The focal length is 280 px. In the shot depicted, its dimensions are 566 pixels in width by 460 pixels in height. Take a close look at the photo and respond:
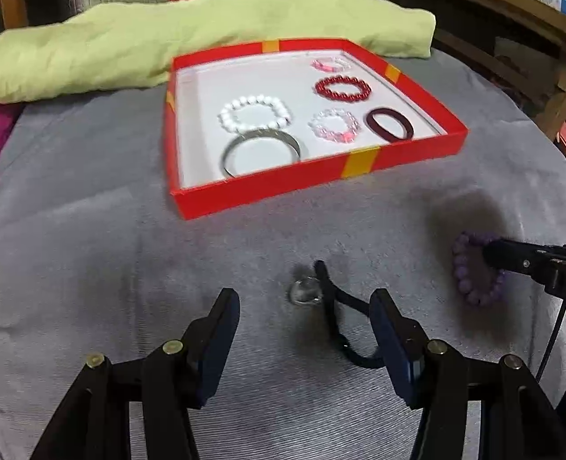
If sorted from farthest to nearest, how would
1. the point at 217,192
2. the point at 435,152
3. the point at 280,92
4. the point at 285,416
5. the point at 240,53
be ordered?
the point at 240,53 > the point at 280,92 > the point at 435,152 > the point at 217,192 > the point at 285,416

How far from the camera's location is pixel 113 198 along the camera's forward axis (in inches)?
7.78

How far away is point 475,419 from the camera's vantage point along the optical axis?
10.4cm

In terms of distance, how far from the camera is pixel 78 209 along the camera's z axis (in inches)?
7.47

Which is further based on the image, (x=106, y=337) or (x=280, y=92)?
(x=280, y=92)

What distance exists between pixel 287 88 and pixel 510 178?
272 millimetres

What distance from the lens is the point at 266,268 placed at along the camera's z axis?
16.3 centimetres

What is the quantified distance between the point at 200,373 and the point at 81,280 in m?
0.15

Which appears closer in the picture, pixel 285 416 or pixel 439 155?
pixel 285 416

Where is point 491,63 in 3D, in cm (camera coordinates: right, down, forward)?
(61.2, -49.8, 52.2)

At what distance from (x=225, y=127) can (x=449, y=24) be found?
99.1 centimetres

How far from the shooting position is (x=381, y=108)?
0.813 ft

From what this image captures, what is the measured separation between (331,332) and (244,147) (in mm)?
161

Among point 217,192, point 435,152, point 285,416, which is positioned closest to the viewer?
point 285,416

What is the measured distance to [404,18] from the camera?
35.0 centimetres

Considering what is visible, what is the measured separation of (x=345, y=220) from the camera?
0.599ft

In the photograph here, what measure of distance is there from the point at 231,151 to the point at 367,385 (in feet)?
0.65

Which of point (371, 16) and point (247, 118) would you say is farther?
point (371, 16)

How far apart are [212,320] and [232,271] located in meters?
0.07

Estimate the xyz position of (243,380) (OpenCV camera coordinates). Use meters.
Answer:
(-0.022, 0.078, 0.127)

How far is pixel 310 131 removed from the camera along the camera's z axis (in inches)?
9.20

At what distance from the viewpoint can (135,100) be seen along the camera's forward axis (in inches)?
11.66

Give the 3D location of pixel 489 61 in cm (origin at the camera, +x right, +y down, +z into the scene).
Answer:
(60.9, -50.6, 52.7)
